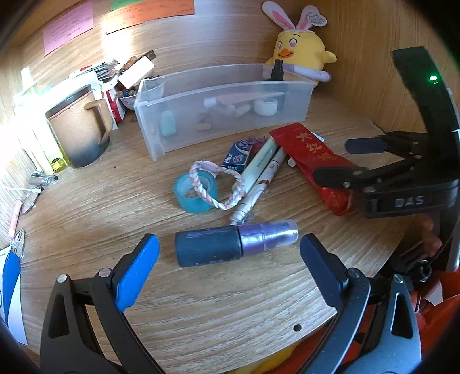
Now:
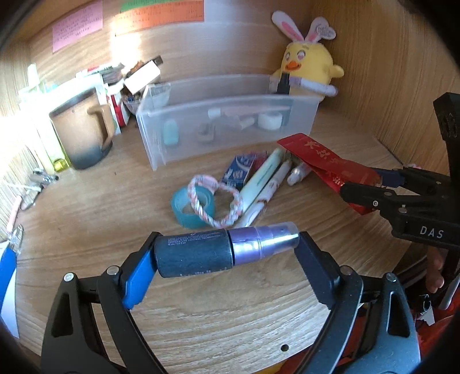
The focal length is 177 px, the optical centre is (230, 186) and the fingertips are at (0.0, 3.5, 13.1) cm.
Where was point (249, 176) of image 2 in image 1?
[249, 159]
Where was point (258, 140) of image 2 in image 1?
[255, 126]
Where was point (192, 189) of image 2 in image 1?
[194, 174]
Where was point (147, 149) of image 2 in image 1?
[147, 140]
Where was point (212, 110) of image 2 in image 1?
[208, 99]
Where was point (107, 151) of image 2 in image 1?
[105, 146]
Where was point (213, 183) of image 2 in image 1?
[213, 167]
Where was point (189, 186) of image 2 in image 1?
[190, 171]
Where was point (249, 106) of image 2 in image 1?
[245, 93]
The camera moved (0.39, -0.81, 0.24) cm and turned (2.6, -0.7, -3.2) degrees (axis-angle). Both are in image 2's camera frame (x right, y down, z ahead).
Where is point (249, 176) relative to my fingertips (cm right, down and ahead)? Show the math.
In image 1: (249, 159)
Lens distortion: small
With the camera's turn undone = (249, 159) rotated by (-2.6, 0.7, 3.2) degrees = (252, 168)
Shift in y = 168 - 176 = -8 px, too small to triangulate
Depth ≈ 19.1 cm
Right of the camera = (x - centre x) * depth / focal length = (249 - 230) * 19.1 / 177 = 2.1 cm
Down from the camera = (y - centre y) * depth / focal length = (176 - 186) * 19.1 / 177 = -1.1 cm
From the fingertips = (right, down, depth) - fingertips = (2.1, -1.1, 19.1) - (0.0, 3.5, 13.1) = (2.1, -4.6, 6.0) cm
Would closing now pinch that exact spot? no
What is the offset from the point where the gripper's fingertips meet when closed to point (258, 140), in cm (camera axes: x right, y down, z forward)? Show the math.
In image 1: (255, 126)
Lens distortion: small
With the camera's turn undone = (255, 126) rotated by (-2.6, 0.7, 3.2) degrees = (260, 136)
Shift in y = 136 - 140 = -4 px, too small to triangulate
Depth ≈ 24.6 cm
Right of the camera ≈ 4.1 cm
Down from the camera ≈ -6.6 cm
From the fingertips = (right, down, depth) - fingertips = (4.1, -6.6, 24.6) - (0.0, 3.5, 13.1) = (4.1, -10.1, 11.5) cm
Would closing now pinch that exact spot? no
